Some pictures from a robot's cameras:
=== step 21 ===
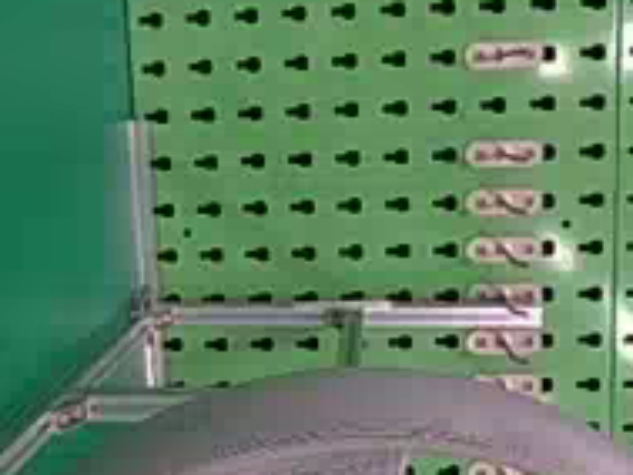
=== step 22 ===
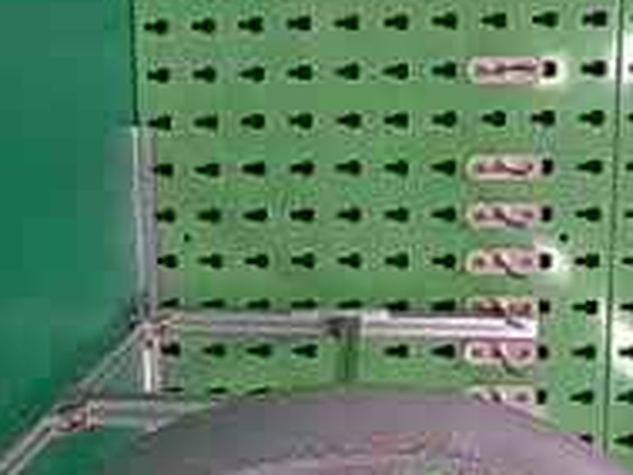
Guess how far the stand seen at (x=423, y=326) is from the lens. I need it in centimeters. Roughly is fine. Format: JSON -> {"estimate_cm": 77}
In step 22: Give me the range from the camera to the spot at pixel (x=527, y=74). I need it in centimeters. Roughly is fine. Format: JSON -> {"estimate_cm": 73}
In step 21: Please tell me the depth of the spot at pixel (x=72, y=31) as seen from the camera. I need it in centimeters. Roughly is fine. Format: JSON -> {"estimate_cm": 61}
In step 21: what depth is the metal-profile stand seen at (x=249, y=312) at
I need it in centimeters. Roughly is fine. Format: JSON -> {"estimate_cm": 78}
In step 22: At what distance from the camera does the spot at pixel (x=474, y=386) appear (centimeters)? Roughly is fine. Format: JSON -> {"estimate_cm": 79}
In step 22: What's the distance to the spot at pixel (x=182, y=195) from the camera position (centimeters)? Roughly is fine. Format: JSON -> {"estimate_cm": 78}
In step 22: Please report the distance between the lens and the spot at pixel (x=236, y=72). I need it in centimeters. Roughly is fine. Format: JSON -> {"estimate_cm": 75}
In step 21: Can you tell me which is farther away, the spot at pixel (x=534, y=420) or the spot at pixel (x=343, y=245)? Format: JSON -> {"estimate": "spot at pixel (x=343, y=245)"}
